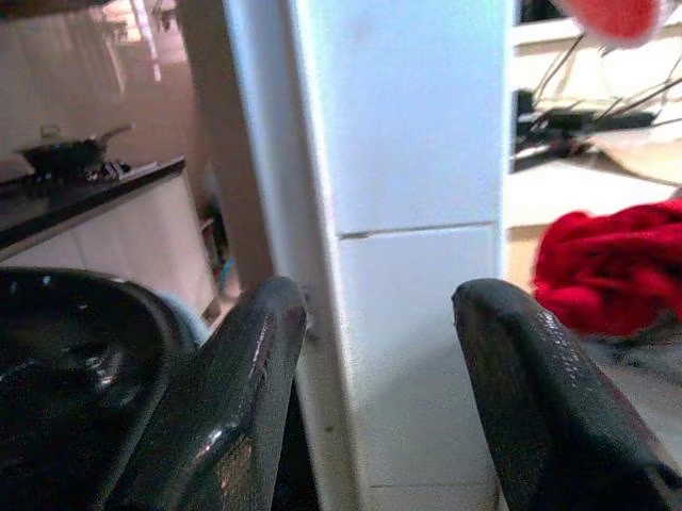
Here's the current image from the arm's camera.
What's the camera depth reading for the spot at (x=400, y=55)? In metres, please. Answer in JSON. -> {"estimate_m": 0.297}
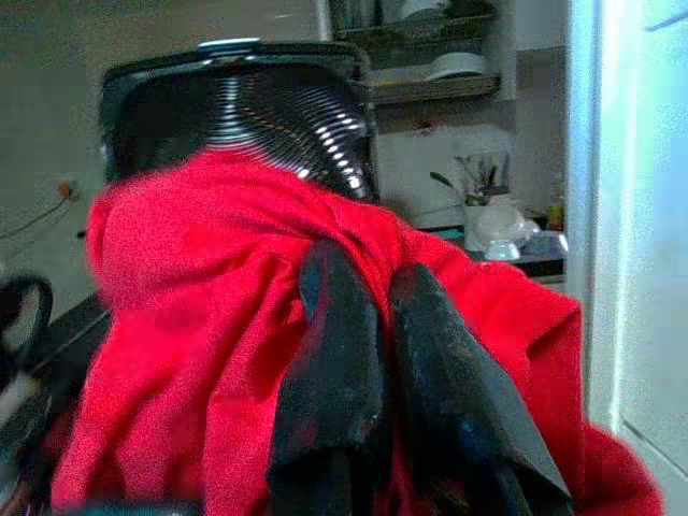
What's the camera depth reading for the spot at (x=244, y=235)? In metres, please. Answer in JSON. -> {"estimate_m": 0.109}
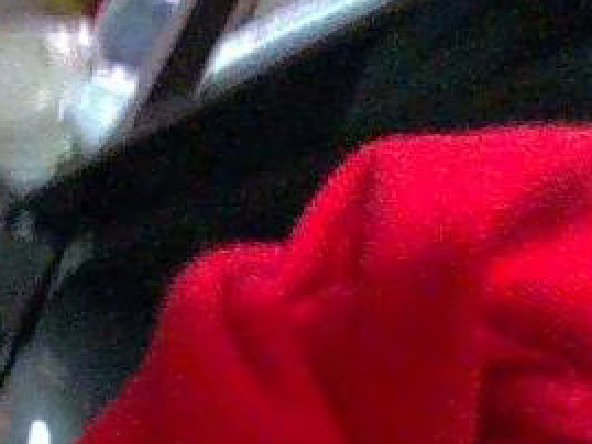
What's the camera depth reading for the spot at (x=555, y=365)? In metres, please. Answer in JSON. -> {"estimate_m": 0.080}
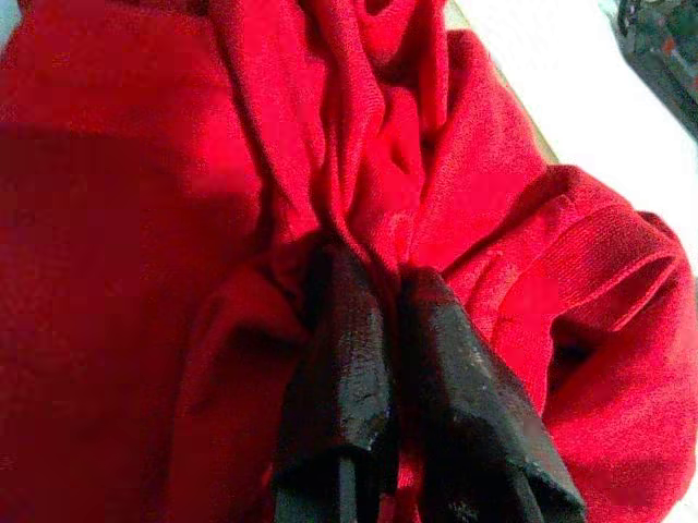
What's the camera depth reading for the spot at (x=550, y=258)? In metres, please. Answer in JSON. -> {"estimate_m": 0.104}
